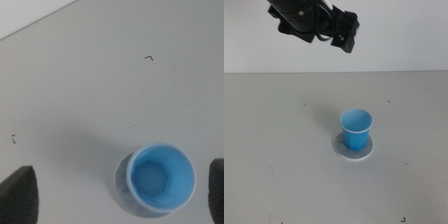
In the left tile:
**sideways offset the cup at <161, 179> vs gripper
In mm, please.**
53 mm right.

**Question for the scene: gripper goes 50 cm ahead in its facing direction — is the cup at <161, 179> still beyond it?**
Nope.

